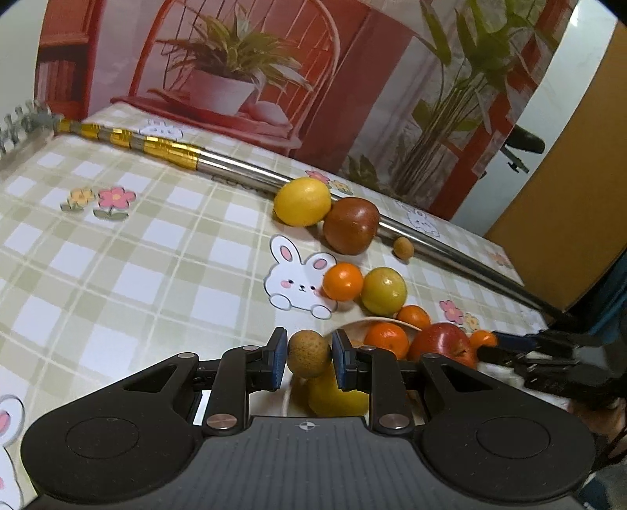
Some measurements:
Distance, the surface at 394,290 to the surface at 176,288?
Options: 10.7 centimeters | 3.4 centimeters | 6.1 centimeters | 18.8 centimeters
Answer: 18.8 centimeters
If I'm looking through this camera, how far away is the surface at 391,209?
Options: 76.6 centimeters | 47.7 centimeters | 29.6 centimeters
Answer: 47.7 centimeters
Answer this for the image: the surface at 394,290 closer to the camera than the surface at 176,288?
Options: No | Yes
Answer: No
